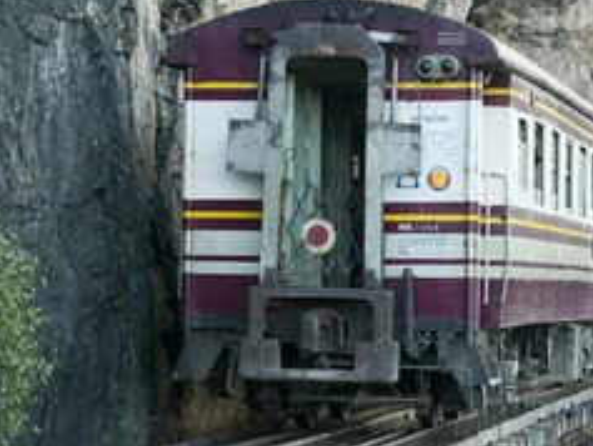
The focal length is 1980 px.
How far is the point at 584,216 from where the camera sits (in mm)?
17775

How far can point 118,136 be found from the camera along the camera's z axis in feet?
52.2

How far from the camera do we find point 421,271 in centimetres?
1434

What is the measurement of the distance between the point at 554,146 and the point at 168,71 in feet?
12.3

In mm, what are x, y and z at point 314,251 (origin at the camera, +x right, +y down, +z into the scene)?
(127, 207, 14277)

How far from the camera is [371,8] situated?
14.3 meters

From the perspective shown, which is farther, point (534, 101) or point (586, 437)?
point (586, 437)

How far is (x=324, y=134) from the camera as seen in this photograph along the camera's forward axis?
15088mm

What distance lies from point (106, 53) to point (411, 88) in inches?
107

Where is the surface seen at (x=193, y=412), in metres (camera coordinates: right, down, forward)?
(-0.90, 1.66, 17.49)

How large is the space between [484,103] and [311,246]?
1.63m

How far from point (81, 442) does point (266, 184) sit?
2.46m

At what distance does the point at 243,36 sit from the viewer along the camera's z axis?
14476 mm

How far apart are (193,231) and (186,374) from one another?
1051 millimetres

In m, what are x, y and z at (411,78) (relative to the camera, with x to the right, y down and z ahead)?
(0.83, -1.04, 14.32)

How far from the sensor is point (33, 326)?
13.9 m

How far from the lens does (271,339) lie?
14.1m

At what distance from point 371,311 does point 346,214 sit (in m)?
1.06

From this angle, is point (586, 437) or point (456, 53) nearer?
point (456, 53)

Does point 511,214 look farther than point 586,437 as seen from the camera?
No

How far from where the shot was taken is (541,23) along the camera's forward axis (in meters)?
35.8
